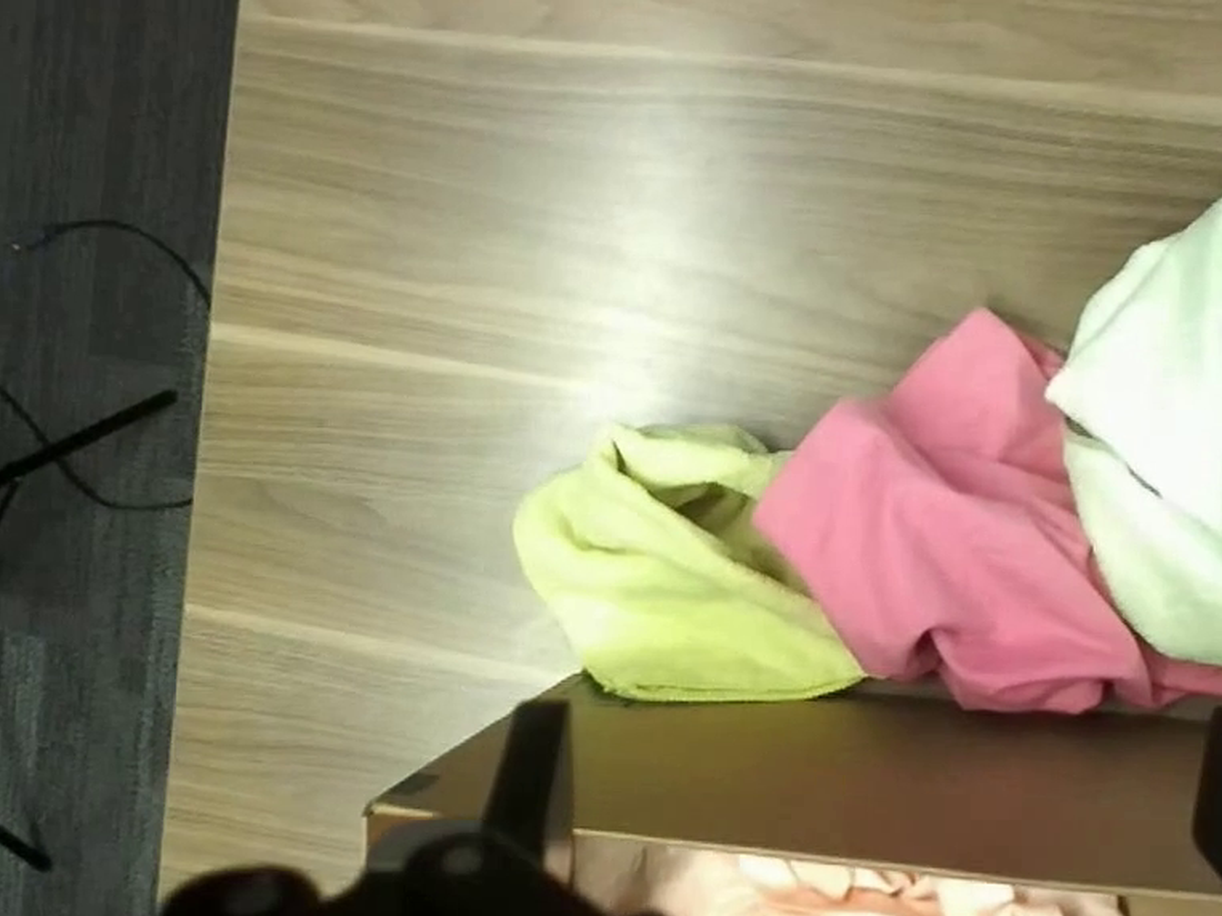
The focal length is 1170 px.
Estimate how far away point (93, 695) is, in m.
1.561
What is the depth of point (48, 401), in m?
1.533
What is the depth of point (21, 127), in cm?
150.3
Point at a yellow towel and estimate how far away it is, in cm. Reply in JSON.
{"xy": [687, 614], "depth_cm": 58.4}
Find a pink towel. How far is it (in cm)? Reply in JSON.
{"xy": [915, 514], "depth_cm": 50.1}
